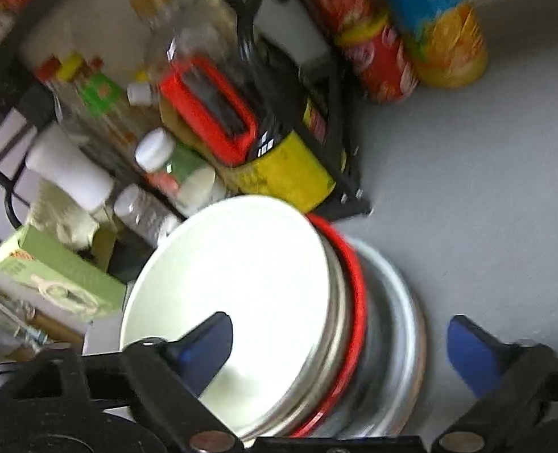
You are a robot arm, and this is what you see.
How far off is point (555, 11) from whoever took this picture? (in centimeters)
34.4
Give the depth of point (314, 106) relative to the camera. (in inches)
15.2
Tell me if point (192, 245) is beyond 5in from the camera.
yes
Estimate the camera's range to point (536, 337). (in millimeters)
230
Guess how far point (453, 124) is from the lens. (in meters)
0.366
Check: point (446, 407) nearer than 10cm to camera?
no
